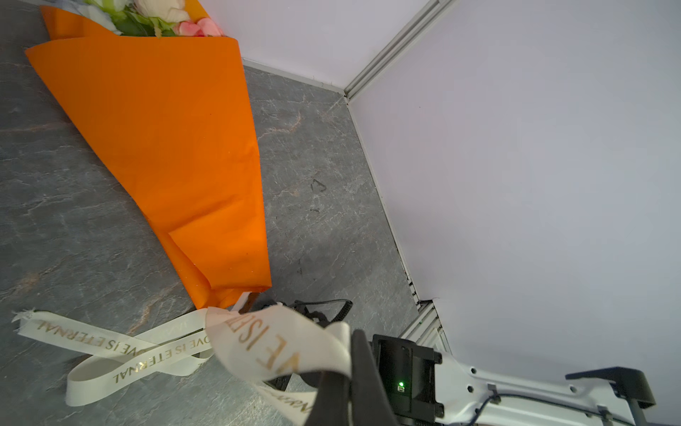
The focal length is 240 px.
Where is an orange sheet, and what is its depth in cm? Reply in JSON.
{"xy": [152, 96], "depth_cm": 36.8}
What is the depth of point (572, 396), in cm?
24.3
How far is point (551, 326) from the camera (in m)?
0.598
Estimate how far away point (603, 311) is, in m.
0.532
